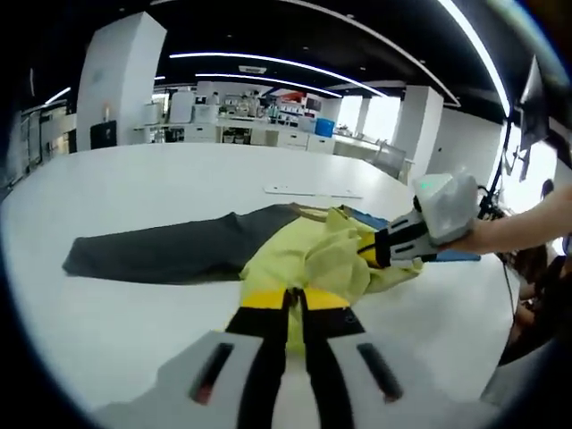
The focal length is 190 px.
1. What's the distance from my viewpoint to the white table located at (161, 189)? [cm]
37.4 centimetres
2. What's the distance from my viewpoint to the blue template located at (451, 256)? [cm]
32.5 centimetres
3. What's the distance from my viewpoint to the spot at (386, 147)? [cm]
273.5 centimetres
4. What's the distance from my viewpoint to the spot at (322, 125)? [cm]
263.9 centimetres
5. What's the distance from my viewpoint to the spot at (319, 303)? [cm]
9.5 centimetres
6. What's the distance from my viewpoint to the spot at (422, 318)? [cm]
18.4 centimetres
